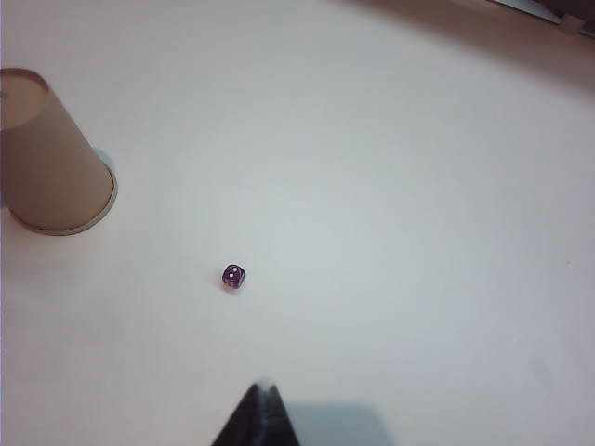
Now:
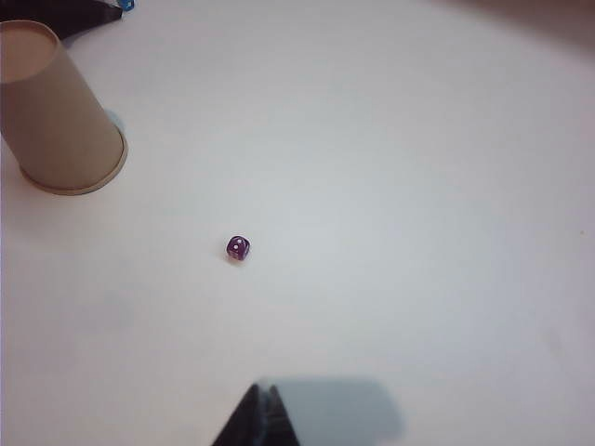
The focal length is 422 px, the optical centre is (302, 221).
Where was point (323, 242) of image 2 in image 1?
[315, 266]
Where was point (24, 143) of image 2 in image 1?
[16, 187]
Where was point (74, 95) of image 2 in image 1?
[64, 138]
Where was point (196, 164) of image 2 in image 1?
[186, 197]
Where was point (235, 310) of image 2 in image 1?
[233, 339]
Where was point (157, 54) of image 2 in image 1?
[142, 91]
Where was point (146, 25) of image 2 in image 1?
[129, 64]
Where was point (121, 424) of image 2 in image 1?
out of view
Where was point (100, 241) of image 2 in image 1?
[95, 278]
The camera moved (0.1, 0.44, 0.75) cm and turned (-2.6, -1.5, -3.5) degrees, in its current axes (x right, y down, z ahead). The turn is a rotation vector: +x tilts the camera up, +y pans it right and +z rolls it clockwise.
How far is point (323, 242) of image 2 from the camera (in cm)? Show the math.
In image 1: (315, 266)
Lens distortion: small
With the camera's turn undone = (315, 266) rotated by (2.6, 1.5, 3.5) degrees = (324, 248)
Disparity in y = 248 - 242 = 6 px, too small to triangulate
Estimated depth ≈ 30.0 cm
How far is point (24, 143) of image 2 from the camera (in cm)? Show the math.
In image 1: (16, 187)
Lens distortion: small
With the camera's turn undone = (16, 187) rotated by (2.6, 1.5, 3.5) degrees = (33, 151)
Disparity in x = 33 - 24 = 9 px, too small to triangulate
Estimated depth ≈ 26.8 cm
